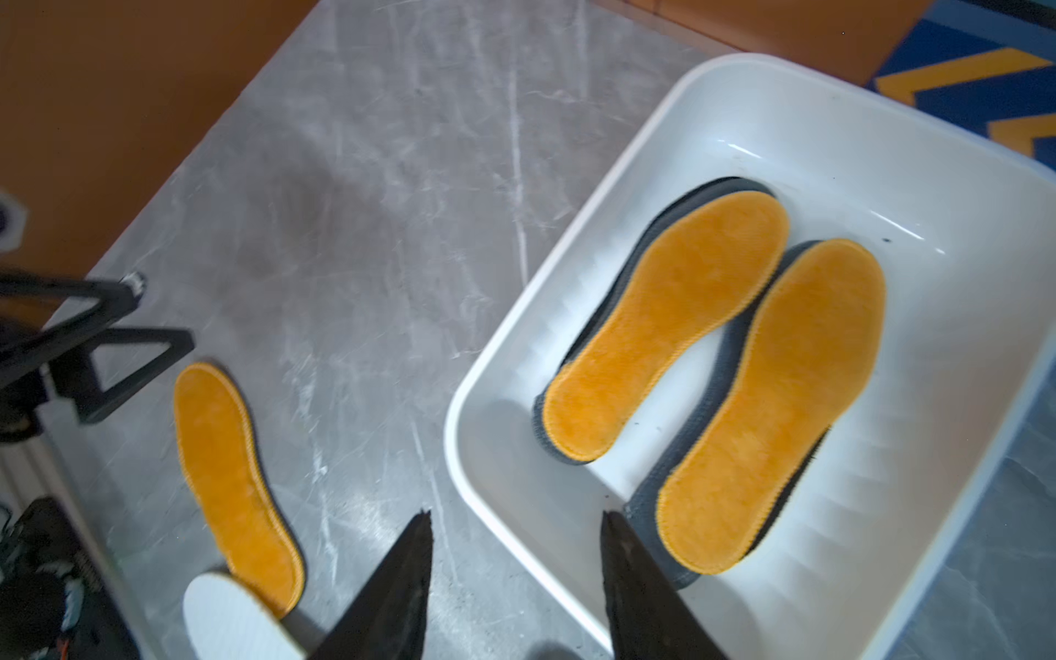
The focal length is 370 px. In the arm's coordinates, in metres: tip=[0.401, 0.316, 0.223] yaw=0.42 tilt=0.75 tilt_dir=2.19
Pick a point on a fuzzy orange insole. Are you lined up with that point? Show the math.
Fuzzy orange insole: at (812, 347)
Spot straight below the gripper: (567, 468)
Gap right in the image: about 0.169 m
Gap up in the image: about 0.079 m
Image right, in the arm's axes = (cos(yaw), sin(yaw)) = (cos(0.42), sin(0.42)) = (0.913, 0.408)
Image up, in the arm's axes = (-sin(yaw), cos(yaw)) = (-0.408, 0.913)
Move = gap right * image right + gap up * image up = 0.169 * (0.913, 0.408) + 0.079 * (-0.408, 0.913) = (0.122, 0.141) m
New position = tip + move = (0.401, 0.316) + (0.122, 0.141) = (0.523, 0.457) m
Length of the move = sqrt(0.122^2 + 0.141^2) = 0.186 m
Lined up (within 0.02 m)? 0.186 >= 0.02, so no
